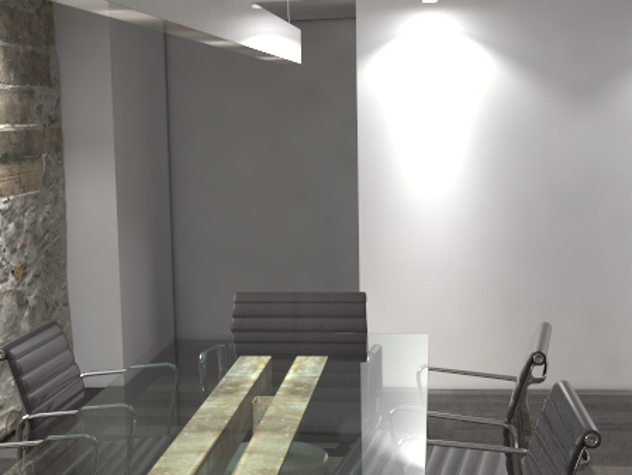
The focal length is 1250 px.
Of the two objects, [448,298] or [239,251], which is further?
[239,251]

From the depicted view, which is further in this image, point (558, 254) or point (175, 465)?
point (558, 254)

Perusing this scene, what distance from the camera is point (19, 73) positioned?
597cm

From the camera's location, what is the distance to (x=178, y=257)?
8052 mm

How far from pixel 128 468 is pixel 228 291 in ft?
17.5

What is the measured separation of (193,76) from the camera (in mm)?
7921

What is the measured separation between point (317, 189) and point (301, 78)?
701 mm

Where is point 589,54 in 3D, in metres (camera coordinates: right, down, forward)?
(1.37, -0.92, 6.35)

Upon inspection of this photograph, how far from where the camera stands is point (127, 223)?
6882 mm

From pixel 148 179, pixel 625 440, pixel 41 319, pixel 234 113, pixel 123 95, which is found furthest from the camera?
pixel 234 113

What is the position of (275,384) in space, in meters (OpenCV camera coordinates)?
(-0.12, 0.41, 3.52)

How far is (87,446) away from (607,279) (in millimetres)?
4114

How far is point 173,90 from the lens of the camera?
7.94 metres

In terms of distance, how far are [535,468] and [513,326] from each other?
379 centimetres

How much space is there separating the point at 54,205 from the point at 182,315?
1.82 m

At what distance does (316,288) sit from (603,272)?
6.99ft

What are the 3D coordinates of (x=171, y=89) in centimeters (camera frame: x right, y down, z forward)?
(-92, -93, 794)

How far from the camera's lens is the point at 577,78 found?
6363 mm

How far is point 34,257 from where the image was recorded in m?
6.09

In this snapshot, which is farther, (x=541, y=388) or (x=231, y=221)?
(x=231, y=221)

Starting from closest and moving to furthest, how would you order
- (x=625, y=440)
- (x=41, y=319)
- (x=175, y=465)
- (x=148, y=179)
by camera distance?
(x=175, y=465), (x=625, y=440), (x=41, y=319), (x=148, y=179)

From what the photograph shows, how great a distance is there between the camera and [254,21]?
3125 mm

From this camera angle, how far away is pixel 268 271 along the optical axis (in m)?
8.00
